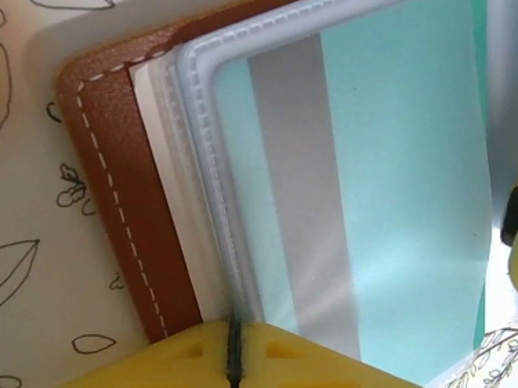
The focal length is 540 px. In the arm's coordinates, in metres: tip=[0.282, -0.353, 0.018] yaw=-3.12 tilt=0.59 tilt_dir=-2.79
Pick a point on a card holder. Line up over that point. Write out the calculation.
Card holder: at (125, 199)
Going straight down, the gripper lands at: (220, 336)
Error right in the image ≈ -0.017 m
Error up in the image ≈ 0.031 m
Image right, in the arm's axes = (cos(yaw), sin(yaw)) = (cos(-3.12), sin(-3.12)) = (-1.000, -0.022)
Image up, in the arm's axes = (-sin(yaw), cos(yaw)) = (0.022, -1.000)
Move = error right × image right + error up × image up = -0.017 × (-1.000, -0.022) + 0.031 × (0.022, -1.000) = (0.018, -0.031) m
Goal = tip + move = (0.282, -0.353) + (0.018, -0.031) = (0.300, -0.384) m
Length of the move = √(0.018² + (-0.031)²) = 0.036 m
Lined up to begin with (within 0.02 m)? 0.036 ≥ 0.02, so no
